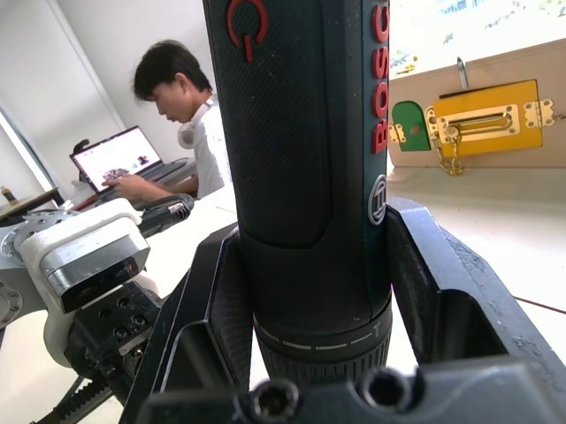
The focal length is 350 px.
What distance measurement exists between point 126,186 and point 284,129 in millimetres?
1085

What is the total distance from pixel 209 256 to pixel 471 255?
53mm

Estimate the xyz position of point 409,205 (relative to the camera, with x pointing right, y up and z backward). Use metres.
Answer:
(0.029, 0.001, -0.079)

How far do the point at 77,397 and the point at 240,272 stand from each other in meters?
0.162

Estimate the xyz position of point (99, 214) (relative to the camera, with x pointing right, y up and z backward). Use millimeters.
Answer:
(-94, -3, -176)

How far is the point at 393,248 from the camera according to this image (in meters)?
0.077

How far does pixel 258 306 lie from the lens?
0.085 meters

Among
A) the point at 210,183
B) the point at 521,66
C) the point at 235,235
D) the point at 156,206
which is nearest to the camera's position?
the point at 235,235

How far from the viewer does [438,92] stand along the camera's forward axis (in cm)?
40.8

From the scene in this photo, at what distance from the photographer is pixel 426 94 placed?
0.419 m

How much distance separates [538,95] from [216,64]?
39.3 cm

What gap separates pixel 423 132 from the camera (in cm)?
45.2

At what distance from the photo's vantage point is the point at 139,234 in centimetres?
18.1

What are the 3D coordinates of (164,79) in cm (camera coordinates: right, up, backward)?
(-35.7, 39.2, -103.6)

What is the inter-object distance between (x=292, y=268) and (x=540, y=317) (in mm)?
227

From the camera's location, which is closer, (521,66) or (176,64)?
(521,66)

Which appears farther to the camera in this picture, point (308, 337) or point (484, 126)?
point (484, 126)

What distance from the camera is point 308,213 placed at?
68 millimetres

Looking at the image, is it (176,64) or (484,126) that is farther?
(176,64)

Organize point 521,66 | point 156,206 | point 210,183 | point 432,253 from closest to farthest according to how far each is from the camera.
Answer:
point 432,253 → point 156,206 → point 521,66 → point 210,183

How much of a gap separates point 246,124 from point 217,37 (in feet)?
0.054

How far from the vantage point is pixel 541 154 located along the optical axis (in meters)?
0.368

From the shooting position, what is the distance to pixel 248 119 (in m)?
0.065
